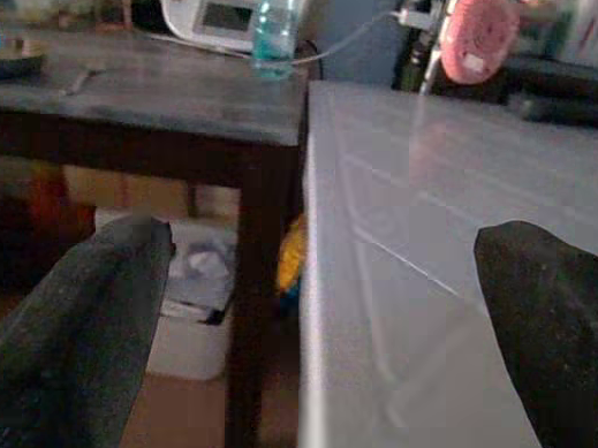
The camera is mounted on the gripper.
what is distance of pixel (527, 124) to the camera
0.738 m
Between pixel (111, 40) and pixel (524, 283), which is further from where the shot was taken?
Pixel (111, 40)
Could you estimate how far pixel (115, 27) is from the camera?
0.992 m
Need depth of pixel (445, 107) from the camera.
0.774 m
